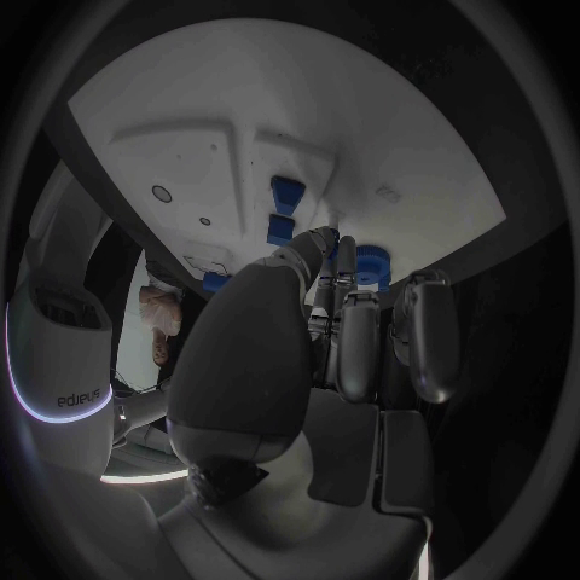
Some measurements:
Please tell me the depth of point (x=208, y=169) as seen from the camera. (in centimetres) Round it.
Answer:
10
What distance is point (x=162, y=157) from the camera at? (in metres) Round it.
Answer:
0.08
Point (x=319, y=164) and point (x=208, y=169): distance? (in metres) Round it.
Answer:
0.08
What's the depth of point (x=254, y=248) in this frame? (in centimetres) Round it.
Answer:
20
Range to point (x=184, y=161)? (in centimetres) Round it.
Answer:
9
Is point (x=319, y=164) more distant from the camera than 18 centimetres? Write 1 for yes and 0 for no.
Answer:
0
